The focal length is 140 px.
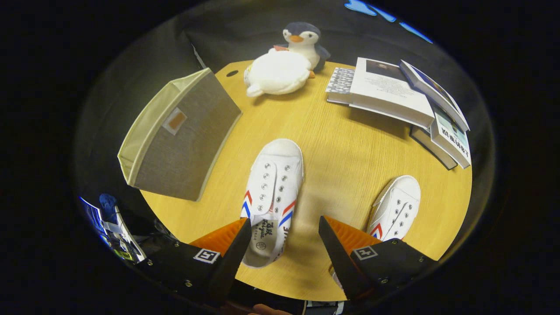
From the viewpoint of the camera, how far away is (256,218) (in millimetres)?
162

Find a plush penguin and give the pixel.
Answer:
[304, 41]

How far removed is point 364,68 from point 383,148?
222mm

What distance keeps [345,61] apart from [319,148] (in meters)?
0.46

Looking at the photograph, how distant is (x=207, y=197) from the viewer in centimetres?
26.4

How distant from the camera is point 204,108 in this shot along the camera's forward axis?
212 millimetres

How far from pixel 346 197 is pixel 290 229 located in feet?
0.36

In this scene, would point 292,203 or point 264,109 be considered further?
point 264,109

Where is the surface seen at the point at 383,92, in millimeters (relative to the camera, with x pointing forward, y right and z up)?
(179, 174, 143)

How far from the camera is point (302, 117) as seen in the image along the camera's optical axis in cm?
29.8

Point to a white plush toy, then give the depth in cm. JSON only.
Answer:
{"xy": [278, 72], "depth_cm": 25.4}

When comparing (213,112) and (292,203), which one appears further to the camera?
(213,112)

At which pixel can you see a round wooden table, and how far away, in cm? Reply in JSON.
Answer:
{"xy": [345, 166], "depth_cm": 23.5}

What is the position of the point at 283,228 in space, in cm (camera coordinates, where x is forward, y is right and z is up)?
(15.7, -0.2, -9.0)

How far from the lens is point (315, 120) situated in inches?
11.34

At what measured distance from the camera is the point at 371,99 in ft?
0.61

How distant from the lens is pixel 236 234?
0.10 metres

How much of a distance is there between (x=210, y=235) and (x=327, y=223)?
0.359 feet

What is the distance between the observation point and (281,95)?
0.34 m

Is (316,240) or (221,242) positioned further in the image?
(316,240)
